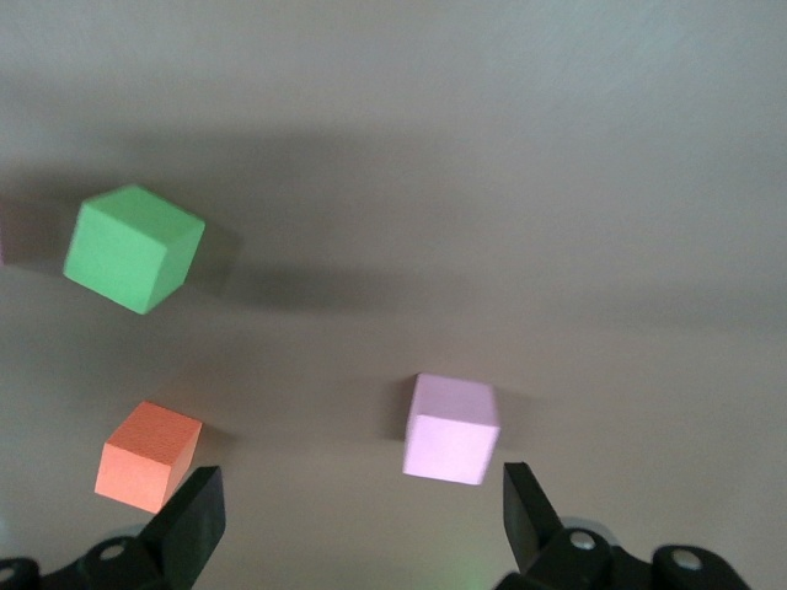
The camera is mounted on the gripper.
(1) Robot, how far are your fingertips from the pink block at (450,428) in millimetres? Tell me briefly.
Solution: Approximately 211mm.
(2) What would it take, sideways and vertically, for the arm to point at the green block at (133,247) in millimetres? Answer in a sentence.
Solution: Correction is 167mm to the left and 74mm up.
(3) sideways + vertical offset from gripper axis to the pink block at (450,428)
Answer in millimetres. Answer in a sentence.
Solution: Shift 54mm to the right and 64mm down.
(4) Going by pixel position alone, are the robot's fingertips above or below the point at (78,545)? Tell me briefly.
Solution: The robot's fingertips appear above the point at (78,545) in the frame.
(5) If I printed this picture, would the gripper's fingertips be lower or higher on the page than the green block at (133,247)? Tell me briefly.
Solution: The gripper's fingertips are lower in the picture.
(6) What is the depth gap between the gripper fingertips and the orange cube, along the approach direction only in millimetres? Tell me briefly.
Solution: 236mm forward.
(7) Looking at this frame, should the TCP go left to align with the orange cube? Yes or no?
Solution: Yes
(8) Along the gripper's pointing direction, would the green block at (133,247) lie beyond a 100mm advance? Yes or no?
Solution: Yes
